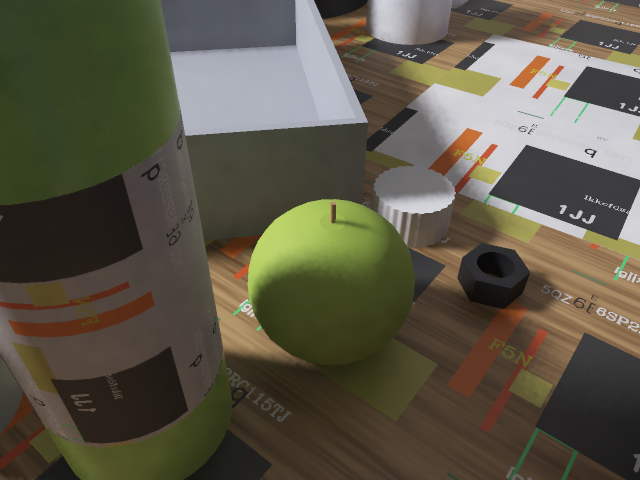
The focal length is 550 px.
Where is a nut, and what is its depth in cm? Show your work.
Location: (496, 266)
Edge pixels: (460, 268), (525, 283)
Span in pixels = √((525 − 460)² + (283 − 268)²) = 67 px
Actual span ≈ 3.5 cm
Distance from the camera = focal length × actual span / span in pixels = 550 × 3.5 / 67 = 28.7 cm
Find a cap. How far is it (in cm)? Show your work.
Location: (415, 203)
Edge pixels: (372, 198), (450, 214)
Span in pixels = √((450 − 372)² + (214 − 198)²) = 80 px
Actual span ≈ 4.8 cm
Distance from the camera = focal length × actual span / span in pixels = 550 × 4.8 / 80 = 33.0 cm
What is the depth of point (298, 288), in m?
0.229
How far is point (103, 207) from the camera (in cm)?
13.6
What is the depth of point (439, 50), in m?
0.570
